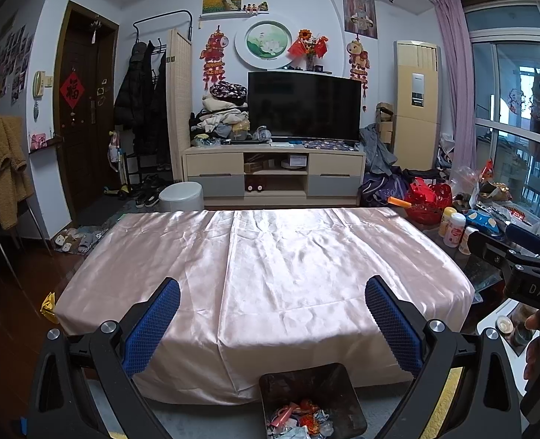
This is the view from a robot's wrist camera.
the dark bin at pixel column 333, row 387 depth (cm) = 44
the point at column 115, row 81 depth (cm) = 174
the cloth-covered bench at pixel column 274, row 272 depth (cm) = 51
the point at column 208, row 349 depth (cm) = 34
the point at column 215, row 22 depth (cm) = 162
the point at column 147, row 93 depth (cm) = 172
